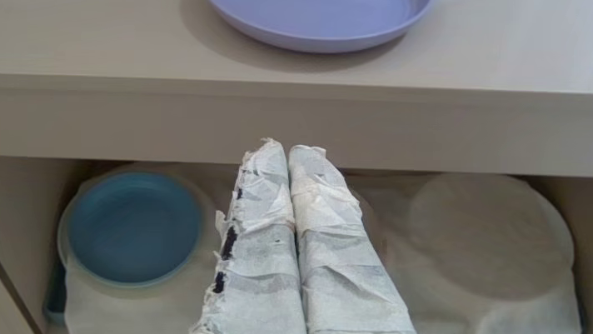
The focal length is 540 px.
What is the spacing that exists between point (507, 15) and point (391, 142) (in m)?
0.162

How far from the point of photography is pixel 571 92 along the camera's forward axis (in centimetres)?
43.7

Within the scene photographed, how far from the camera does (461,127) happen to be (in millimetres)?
455

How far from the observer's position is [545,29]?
0.494 m

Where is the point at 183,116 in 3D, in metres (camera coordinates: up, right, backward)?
(0.041, -0.091, -0.429)

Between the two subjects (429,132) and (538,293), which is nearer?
(429,132)

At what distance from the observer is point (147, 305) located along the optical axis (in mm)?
736

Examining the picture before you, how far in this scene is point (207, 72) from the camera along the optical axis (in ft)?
1.356

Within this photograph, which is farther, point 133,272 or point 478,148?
point 133,272

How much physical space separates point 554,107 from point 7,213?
1.861ft

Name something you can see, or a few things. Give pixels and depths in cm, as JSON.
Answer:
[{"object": "blue plate", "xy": [134, 225], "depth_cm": 80.7}]

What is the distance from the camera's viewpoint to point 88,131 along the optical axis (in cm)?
43.8

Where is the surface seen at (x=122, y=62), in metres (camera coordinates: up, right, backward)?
(0.082, -0.136, -0.413)

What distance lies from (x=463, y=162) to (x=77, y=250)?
54.2 centimetres

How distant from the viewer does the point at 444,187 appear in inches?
35.86

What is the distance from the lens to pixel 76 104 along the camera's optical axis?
416 millimetres

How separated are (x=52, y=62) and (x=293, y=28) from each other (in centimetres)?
19.3
